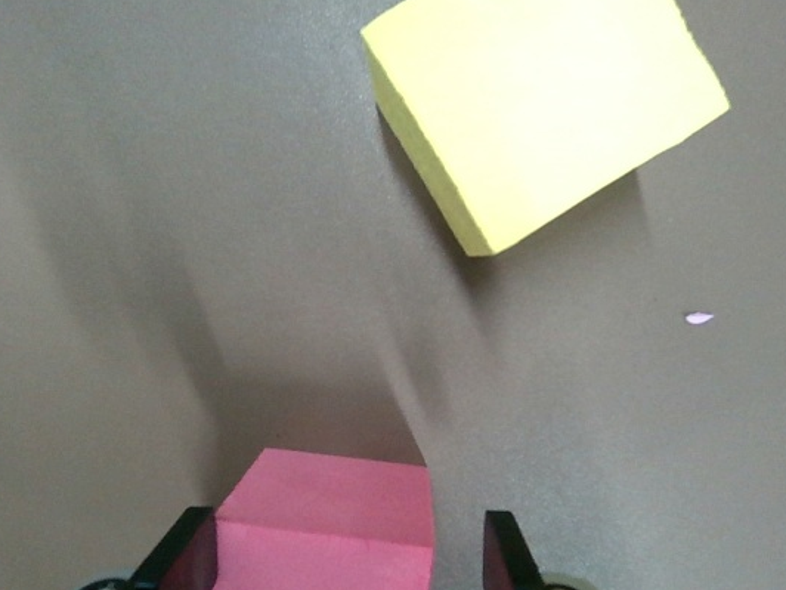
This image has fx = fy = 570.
If a bug swapped left and right in a detector, which object would it wrongly call the right one, the yellow block at x=541, y=102 or the red block at x=325, y=562? The red block
If I push the yellow block at x=541, y=102 from its right side, will it move toward the centre or away from the centre of the photo? Toward the centre
Ranking the objects by how close they appear to the image's bottom edge, closest first, does the red block at x=325, y=562 rank above the yellow block at x=541, y=102? Yes
